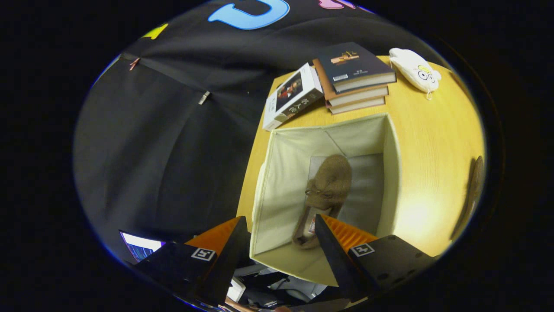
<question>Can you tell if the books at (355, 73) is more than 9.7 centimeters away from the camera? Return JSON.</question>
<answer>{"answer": true}</answer>
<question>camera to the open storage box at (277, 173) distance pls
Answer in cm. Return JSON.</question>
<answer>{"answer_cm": 26.4}</answer>
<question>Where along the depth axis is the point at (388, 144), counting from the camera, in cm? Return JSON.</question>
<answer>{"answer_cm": 17.6}</answer>
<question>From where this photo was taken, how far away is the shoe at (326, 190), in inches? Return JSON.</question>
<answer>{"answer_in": 9.8}</answer>
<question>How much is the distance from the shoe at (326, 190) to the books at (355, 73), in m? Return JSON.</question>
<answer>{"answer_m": 0.304}</answer>
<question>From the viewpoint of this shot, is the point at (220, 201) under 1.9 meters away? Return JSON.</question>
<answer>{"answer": true}</answer>
